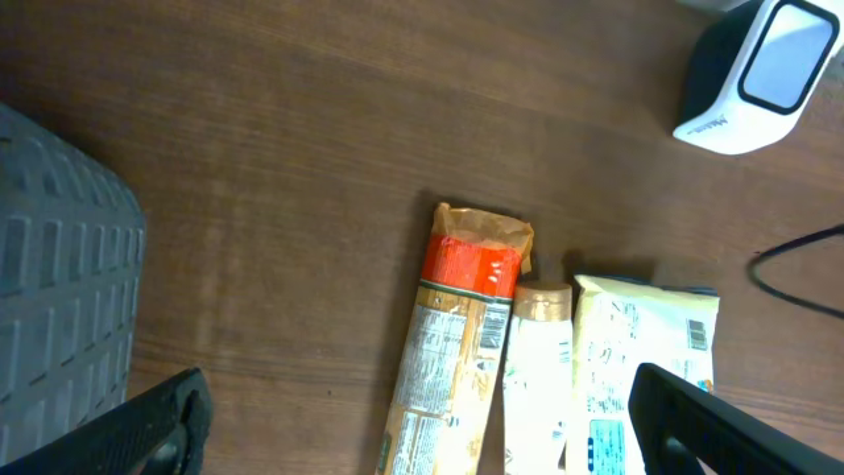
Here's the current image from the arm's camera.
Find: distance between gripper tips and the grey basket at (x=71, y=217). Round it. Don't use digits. eighteen centimetres
